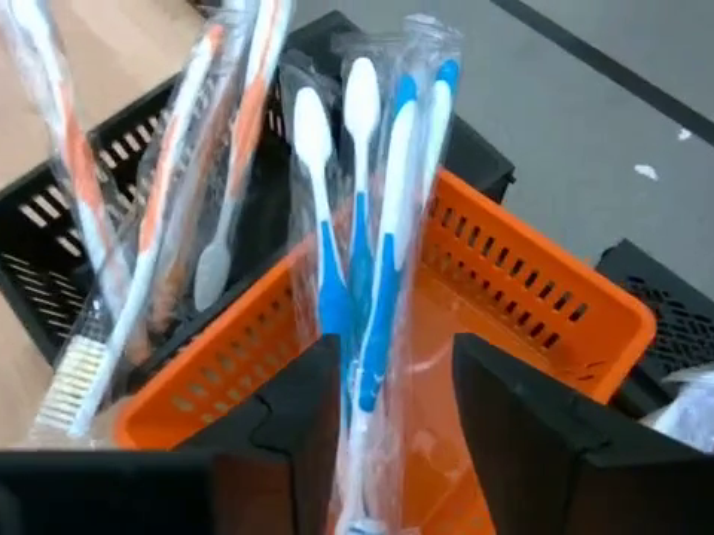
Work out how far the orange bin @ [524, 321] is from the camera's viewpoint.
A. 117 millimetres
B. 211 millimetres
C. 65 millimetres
B. 211 millimetres
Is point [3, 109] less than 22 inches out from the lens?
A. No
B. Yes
B. Yes
